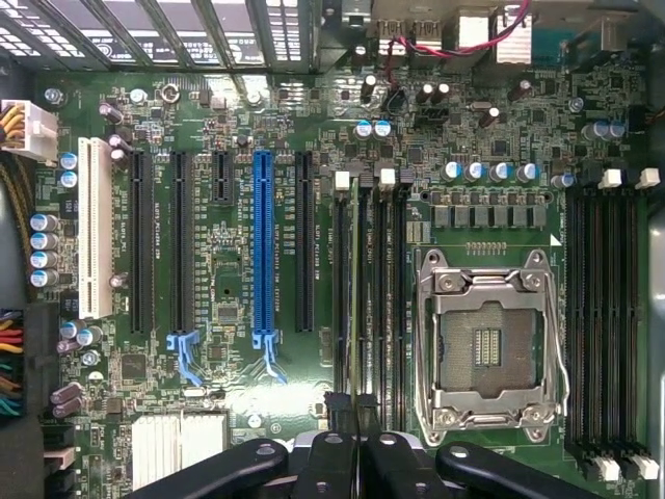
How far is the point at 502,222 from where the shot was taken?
0.210 metres

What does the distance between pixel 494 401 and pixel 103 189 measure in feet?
0.736

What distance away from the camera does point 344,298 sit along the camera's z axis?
0.694 ft

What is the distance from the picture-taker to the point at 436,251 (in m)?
0.214

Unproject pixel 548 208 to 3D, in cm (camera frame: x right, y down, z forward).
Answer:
(11.6, -2.5, 21.9)

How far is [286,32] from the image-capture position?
0.172 metres

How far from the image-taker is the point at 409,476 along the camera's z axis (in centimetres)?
8.4

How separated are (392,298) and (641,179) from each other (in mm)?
141

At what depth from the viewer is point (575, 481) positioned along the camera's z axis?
0.220 m

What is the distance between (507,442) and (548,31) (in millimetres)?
214

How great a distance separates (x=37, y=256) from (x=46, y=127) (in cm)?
6.2

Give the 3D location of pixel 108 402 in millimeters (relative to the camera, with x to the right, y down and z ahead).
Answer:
(-114, 76, 206)

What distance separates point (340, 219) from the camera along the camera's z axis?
0.693ft

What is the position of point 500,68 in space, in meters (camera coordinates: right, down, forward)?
(0.080, -0.089, 0.193)

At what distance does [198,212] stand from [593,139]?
21.4 centimetres

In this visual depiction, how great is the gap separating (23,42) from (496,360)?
27.1cm

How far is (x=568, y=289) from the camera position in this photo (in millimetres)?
218

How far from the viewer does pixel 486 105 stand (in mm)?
215
